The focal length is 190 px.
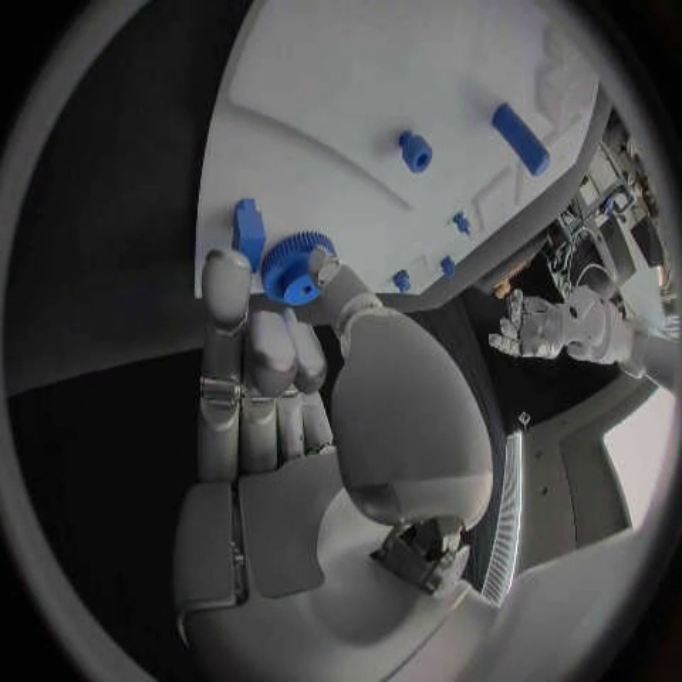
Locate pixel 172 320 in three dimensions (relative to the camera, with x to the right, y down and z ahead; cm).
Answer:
(-14.8, -1.5, 13.7)

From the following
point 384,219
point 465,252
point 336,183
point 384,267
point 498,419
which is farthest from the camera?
point 498,419

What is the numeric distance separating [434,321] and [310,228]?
1.507m

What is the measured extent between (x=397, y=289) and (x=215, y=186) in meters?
0.279

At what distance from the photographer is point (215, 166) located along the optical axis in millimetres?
61

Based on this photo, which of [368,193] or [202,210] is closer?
[202,210]

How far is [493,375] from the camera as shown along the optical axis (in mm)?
2123

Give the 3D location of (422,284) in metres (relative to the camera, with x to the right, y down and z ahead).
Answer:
(0.165, -0.085, 0.333)

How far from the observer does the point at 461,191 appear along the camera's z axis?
13.2cm

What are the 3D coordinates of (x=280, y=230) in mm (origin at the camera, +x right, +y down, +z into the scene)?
(-34, -56, 111)

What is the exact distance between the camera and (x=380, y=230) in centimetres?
15.0

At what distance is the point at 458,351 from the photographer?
1.534 m

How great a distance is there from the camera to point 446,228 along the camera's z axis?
7.25 inches

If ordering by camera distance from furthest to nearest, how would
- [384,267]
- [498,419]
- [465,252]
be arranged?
[498,419] → [465,252] → [384,267]

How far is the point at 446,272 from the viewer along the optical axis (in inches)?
10.29

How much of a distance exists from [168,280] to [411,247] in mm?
231

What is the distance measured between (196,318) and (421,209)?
220 millimetres

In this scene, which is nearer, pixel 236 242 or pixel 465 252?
pixel 236 242

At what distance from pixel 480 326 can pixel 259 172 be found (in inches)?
119.51

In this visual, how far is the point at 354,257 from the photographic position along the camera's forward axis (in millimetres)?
173

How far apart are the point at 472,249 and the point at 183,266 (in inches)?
15.78

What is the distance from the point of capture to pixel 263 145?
0.064 meters

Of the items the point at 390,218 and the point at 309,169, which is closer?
the point at 309,169
